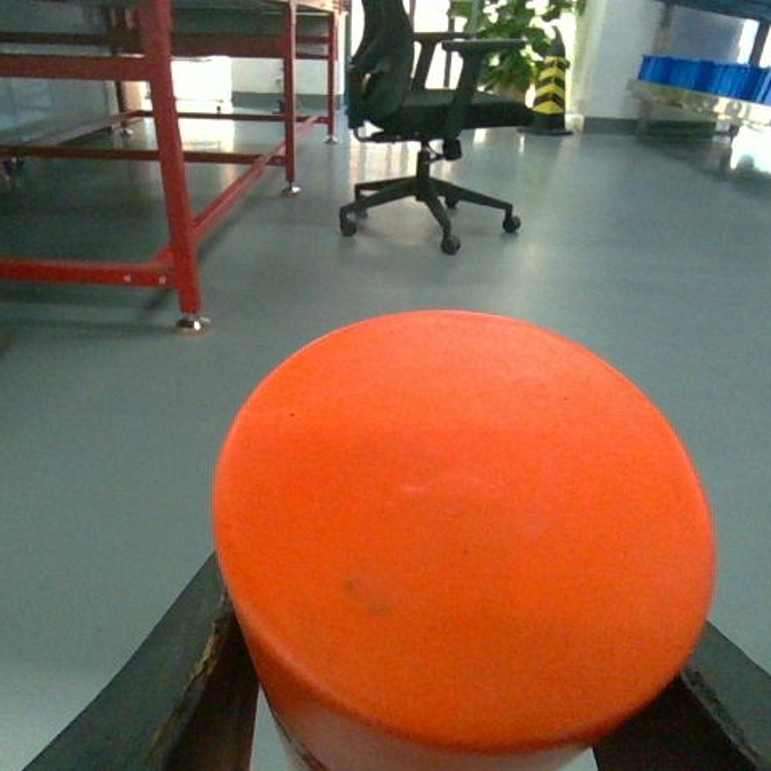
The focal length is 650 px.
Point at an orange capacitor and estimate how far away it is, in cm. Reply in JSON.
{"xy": [465, 529], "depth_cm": 6.1}
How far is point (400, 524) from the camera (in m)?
0.061
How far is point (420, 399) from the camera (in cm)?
6.6
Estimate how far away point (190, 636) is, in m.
0.071
